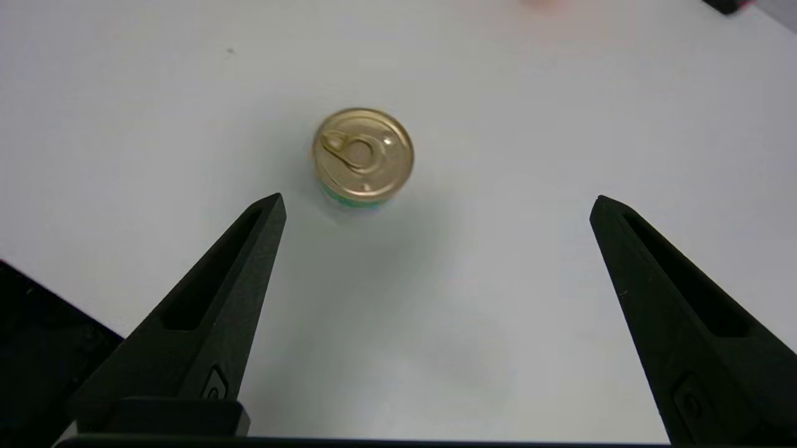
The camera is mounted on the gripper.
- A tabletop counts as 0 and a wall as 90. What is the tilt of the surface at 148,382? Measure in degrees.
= 42
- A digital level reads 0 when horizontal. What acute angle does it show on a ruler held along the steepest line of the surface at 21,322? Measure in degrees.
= 2
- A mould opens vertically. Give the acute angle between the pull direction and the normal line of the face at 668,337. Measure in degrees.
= 75
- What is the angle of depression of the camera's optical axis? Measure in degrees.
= 71
